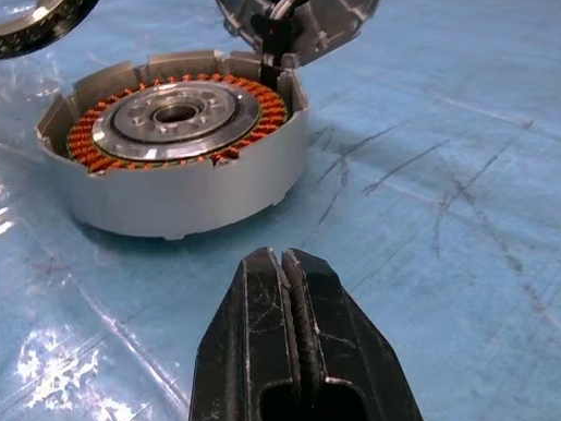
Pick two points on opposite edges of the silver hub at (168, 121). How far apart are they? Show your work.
True size ≈ 5.9 cm
Opposite edges: (93, 128), (259, 113)
Size in the image = √((259 - 93)² + (128 - 113)²) = 167 px
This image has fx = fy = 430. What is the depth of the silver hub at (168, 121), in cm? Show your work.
Distance from the camera = focal length × true size / size in the image = 430 × 5.9 / 167 = 15.2 cm
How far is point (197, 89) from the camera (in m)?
0.167
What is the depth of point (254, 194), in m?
0.131
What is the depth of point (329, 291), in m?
0.076
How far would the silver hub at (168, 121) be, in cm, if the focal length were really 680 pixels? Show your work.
Distance from the camera = focal length × true size / size in the image = 680 × 5.9 / 167 = 24.0 cm
